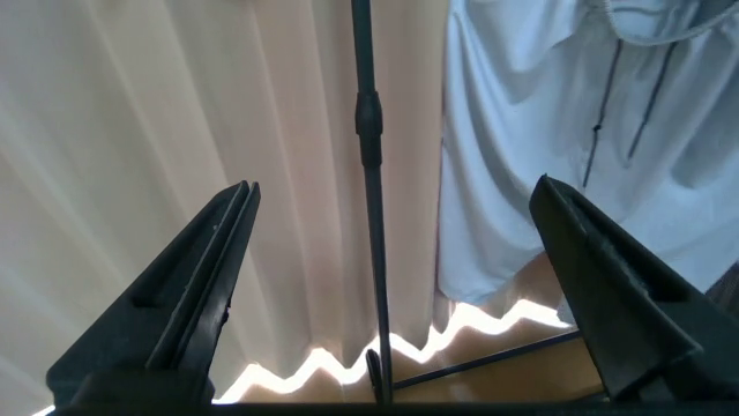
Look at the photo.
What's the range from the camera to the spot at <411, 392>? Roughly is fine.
about 1.03 meters
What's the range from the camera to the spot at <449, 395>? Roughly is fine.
about 1.01 meters
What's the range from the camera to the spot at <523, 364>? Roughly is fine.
about 1.08 meters
